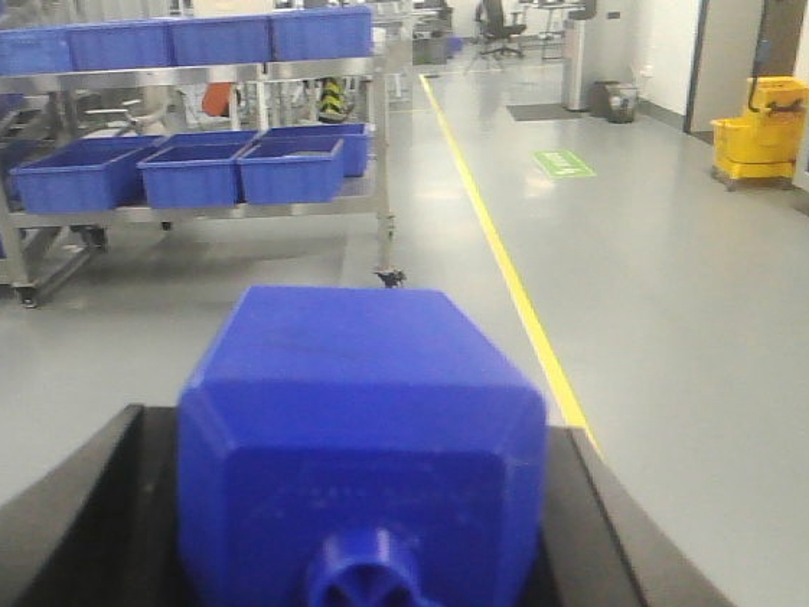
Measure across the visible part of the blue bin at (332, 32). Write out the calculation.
Physical size ≈ 33.1 cm
Opposite edges: (273, 37), (371, 30)
Size in pixels = sqrt((371 - 273)^2 + (37 - 30)^2) = 98 px
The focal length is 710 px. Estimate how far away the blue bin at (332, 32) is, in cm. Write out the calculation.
Distance = focal length * physical size / size in pixels = 710 * 33.1 / 98 = 239.8 cm
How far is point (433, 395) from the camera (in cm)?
8.1
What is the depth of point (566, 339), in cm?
227.8
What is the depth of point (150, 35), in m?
2.448
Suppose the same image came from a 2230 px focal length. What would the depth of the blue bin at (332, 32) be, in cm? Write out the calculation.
Distance = focal length * physical size / size in pixels = 2230 * 33.1 / 98 = 753.2 cm
